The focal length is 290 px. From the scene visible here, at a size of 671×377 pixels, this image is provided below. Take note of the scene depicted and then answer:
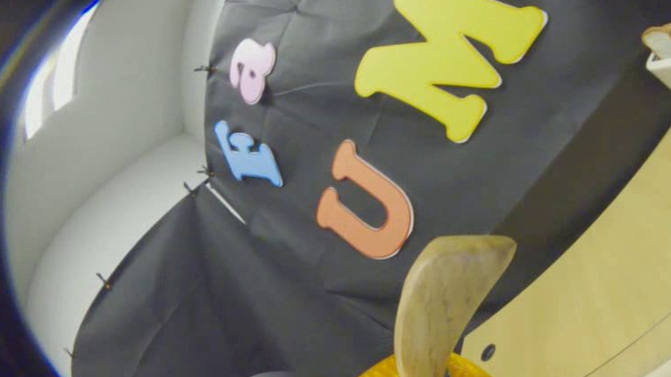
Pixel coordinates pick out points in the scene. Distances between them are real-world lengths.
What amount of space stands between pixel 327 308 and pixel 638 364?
0.957m

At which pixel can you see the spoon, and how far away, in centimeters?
(443,309), 7.8 centimeters

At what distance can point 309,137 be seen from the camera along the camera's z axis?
0.815 meters

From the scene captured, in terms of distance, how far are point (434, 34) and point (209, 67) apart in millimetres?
903

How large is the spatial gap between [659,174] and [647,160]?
77 millimetres

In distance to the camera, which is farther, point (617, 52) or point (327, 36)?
point (327, 36)

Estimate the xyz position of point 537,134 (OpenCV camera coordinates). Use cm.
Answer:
(37.0, -13.8, 46.2)

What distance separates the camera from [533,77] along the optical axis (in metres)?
0.422

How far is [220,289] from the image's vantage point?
1011 millimetres

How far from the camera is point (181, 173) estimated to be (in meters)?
1.430

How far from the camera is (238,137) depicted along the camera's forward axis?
102.0cm

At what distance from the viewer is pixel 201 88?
1152 millimetres

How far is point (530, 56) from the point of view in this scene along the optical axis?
1.338 ft

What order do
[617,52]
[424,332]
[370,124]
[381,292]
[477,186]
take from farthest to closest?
[381,292] → [370,124] → [477,186] → [617,52] → [424,332]

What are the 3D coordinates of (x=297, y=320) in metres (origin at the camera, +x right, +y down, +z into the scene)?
(-0.153, 0.495, 0.919)

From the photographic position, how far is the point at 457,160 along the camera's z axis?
1.928 feet

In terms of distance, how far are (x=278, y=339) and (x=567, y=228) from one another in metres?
0.932

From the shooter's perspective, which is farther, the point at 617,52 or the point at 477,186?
the point at 477,186
